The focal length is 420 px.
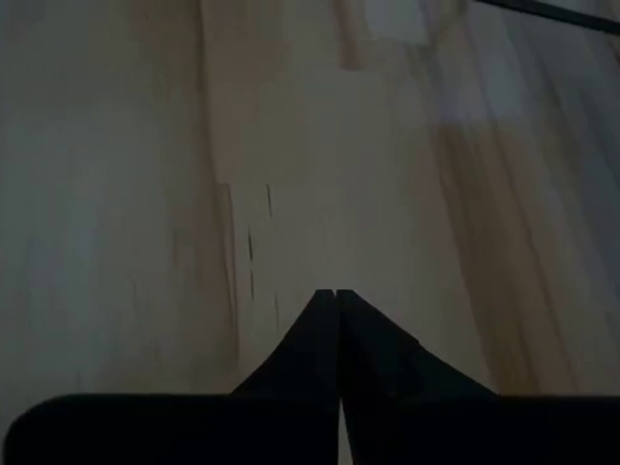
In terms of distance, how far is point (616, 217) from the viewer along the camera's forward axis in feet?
0.834

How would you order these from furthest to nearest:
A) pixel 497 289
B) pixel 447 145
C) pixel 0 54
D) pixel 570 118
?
pixel 570 118, pixel 447 145, pixel 497 289, pixel 0 54

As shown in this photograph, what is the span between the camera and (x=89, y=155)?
150 mm

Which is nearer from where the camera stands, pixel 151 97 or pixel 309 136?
pixel 151 97

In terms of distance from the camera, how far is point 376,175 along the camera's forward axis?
0.196 m

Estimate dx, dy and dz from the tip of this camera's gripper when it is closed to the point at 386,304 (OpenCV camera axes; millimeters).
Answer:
(24, 11, 65)

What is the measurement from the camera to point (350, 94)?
208mm

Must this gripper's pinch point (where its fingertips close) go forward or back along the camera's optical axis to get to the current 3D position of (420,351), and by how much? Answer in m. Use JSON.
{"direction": "back", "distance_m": 0.038}

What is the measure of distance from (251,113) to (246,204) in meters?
0.044

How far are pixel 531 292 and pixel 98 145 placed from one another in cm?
20.3

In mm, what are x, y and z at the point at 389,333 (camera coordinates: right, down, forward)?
(15, 19, 79)

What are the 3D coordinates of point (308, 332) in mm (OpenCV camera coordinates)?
(0, 19, 78)

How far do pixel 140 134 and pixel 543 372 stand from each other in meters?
0.202

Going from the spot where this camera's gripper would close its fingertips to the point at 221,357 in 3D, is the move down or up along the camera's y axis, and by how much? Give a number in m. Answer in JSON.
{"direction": "down", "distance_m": 0.024}

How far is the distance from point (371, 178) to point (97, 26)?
0.434ft

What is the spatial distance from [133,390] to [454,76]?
0.226m

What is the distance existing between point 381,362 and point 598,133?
289 millimetres

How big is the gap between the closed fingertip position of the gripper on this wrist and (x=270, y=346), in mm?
52

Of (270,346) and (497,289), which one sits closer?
(270,346)

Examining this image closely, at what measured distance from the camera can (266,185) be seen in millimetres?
173

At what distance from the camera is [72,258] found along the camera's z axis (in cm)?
13.6

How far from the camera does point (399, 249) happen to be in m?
0.186

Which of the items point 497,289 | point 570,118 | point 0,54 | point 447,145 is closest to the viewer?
point 0,54

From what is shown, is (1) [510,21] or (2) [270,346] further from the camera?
(1) [510,21]

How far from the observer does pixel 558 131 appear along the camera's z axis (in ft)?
0.862

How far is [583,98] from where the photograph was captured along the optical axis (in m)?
0.286

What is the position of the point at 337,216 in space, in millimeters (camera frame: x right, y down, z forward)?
(12, -7, 181)
